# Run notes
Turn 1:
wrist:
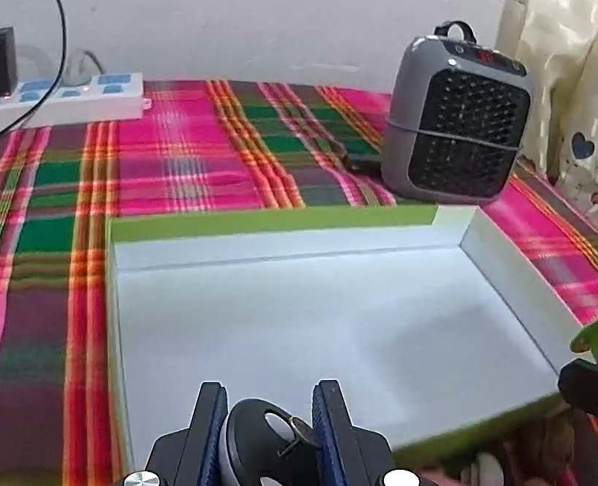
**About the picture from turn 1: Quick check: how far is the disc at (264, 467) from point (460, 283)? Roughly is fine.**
about 224mm

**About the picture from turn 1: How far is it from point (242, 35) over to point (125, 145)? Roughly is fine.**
about 290mm

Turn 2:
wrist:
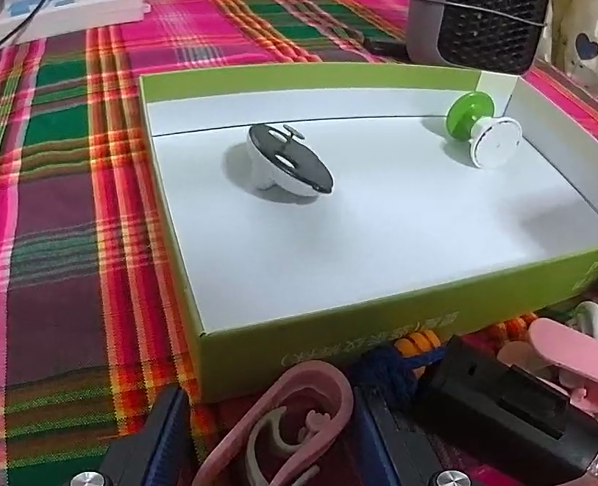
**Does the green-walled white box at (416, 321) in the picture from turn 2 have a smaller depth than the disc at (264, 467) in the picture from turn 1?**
no

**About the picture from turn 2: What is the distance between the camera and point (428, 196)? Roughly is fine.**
about 208mm

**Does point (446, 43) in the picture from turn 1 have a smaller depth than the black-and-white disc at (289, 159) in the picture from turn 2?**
no

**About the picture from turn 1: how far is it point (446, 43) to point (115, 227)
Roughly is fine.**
about 254mm

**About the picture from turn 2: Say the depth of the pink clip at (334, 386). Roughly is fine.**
about 112mm

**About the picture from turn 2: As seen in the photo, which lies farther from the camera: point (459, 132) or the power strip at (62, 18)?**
the power strip at (62, 18)

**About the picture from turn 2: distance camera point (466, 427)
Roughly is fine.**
about 117mm

